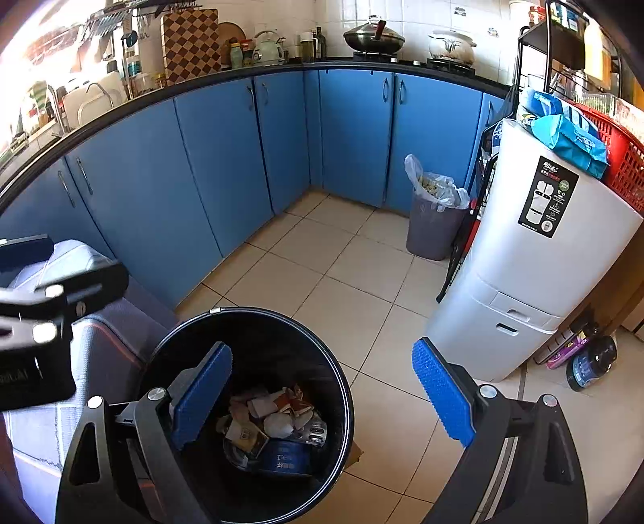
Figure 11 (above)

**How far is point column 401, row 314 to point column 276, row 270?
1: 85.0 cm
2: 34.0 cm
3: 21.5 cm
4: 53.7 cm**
4

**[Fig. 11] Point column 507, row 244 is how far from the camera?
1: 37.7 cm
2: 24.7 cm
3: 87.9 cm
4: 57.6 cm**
1

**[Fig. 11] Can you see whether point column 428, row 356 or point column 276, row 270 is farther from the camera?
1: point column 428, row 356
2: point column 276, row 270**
2

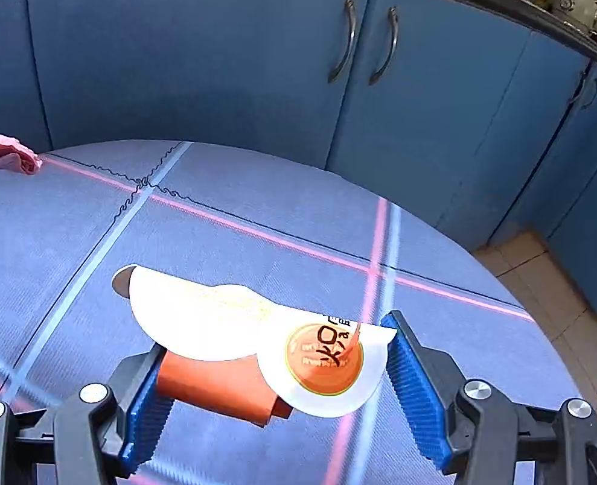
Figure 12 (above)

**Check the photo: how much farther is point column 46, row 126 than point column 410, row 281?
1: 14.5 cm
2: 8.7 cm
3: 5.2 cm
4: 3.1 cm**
2

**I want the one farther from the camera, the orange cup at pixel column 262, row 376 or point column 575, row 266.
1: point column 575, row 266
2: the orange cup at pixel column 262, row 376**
1

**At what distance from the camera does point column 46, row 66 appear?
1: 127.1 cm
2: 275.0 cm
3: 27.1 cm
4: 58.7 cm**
3

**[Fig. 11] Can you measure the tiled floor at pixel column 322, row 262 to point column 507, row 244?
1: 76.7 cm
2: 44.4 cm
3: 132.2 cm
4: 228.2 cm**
1

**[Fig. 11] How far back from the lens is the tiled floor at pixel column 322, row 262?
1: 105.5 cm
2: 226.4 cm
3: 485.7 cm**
1

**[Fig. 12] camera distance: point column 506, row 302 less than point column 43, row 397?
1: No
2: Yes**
1

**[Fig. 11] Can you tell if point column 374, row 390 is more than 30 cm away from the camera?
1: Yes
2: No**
1

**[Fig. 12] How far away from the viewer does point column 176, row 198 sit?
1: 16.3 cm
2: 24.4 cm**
2

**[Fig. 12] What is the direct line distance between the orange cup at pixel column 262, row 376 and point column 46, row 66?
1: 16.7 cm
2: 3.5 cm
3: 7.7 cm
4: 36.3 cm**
4

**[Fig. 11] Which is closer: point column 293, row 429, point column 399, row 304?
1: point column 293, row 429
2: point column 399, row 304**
1

